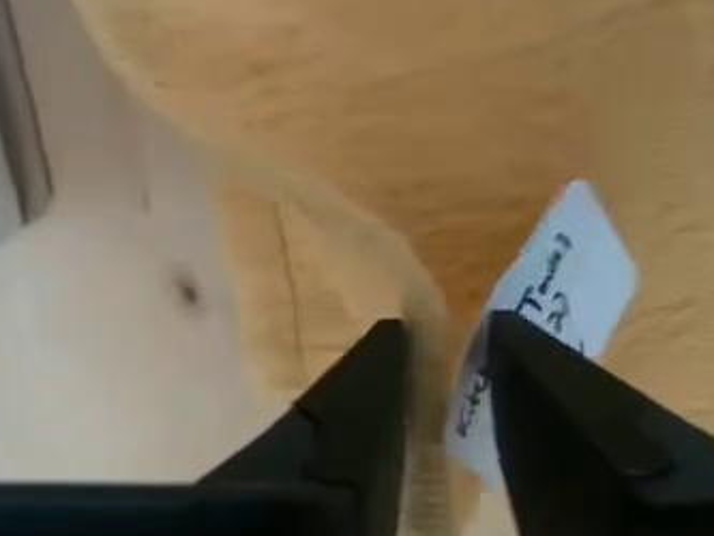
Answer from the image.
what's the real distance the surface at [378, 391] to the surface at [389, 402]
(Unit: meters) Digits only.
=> 0.002
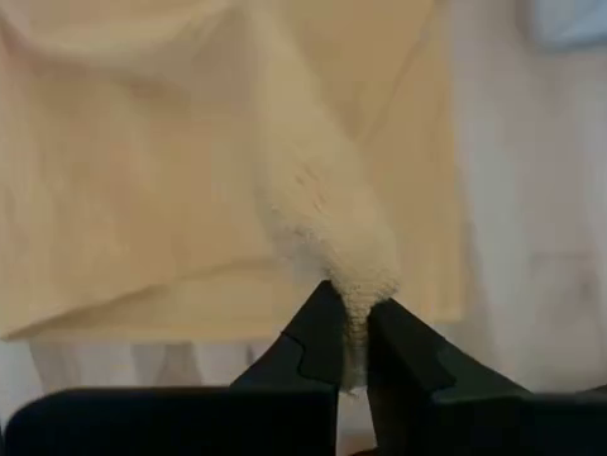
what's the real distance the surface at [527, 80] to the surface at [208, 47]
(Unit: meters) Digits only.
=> 0.241
